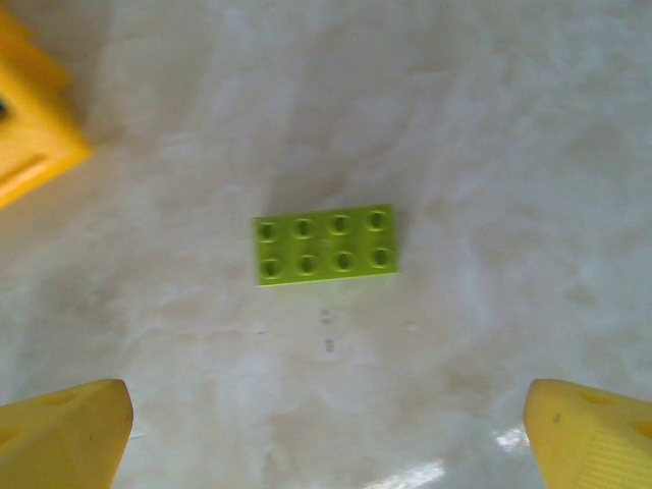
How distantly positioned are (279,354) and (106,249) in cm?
10.5

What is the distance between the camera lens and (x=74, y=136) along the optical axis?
6.94 inches

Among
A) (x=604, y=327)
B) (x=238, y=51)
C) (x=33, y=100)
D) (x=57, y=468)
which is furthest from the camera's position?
(x=238, y=51)

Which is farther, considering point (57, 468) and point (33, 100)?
point (33, 100)

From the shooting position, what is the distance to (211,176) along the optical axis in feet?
0.669

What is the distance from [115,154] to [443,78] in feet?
0.566

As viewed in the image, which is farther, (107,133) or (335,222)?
(107,133)

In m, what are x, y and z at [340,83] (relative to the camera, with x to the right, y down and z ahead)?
(0.007, -0.084, 0.202)

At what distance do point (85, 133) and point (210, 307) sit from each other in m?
0.114

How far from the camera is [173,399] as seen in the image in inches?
7.80

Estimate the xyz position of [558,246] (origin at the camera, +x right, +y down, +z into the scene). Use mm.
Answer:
(111, -1, 190)

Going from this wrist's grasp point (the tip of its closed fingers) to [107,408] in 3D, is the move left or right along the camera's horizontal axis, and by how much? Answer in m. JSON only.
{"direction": "left", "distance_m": 0.047}

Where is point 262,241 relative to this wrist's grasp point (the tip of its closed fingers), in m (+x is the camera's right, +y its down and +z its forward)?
(-0.029, -0.038, 0.084)

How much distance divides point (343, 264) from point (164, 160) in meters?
0.110

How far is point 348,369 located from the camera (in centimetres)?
19.3

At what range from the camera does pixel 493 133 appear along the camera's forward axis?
0.195 metres

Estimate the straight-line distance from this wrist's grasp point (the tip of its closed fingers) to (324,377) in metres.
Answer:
0.104

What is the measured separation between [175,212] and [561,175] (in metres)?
0.191

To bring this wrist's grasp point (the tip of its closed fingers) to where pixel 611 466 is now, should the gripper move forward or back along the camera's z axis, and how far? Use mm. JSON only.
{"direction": "back", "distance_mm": 25}

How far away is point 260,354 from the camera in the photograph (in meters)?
0.197

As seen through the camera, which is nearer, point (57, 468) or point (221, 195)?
point (57, 468)

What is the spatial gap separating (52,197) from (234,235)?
101 mm

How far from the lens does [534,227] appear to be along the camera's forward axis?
0.191 m

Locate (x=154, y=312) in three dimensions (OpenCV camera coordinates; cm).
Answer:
(-8.7, 3.2, 20.2)

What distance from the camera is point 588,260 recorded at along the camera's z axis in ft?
0.618

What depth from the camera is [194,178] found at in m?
0.204

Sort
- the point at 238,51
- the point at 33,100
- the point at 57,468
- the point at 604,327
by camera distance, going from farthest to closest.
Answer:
1. the point at 238,51
2. the point at 604,327
3. the point at 33,100
4. the point at 57,468
